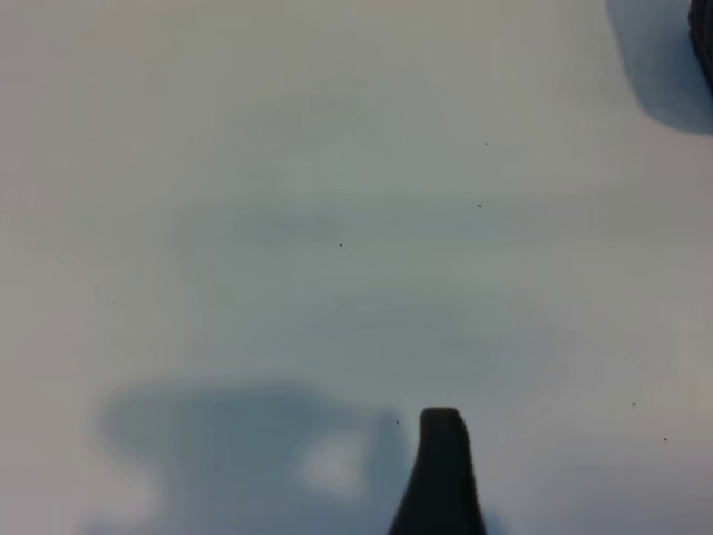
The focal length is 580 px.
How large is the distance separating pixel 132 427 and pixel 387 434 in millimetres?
129

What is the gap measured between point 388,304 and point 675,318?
0.511 feet

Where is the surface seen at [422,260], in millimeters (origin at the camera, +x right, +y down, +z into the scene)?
(35, 4, 336)

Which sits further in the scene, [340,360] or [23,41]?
[23,41]

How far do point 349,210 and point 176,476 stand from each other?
17.4 cm

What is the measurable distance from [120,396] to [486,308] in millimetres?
200

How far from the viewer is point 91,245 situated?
34.7 cm

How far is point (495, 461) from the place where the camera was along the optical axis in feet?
0.915

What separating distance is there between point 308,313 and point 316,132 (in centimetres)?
13.2

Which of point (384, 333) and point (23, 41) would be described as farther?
point (23, 41)

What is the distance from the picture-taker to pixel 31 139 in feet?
1.270

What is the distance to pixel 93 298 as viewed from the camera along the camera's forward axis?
32.9cm

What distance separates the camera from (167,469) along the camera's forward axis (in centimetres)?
28.1

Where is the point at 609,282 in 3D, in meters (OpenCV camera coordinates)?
(0.139, 0.017, 0.326)

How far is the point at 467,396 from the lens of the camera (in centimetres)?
29.5

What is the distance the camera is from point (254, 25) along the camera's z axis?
442 millimetres

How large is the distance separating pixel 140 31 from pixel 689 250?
1.340ft

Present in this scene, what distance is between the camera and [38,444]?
28.9 cm

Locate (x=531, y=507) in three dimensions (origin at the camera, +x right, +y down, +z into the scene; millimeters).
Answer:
(78, 118, 268)

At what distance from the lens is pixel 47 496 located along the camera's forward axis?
27.6 cm
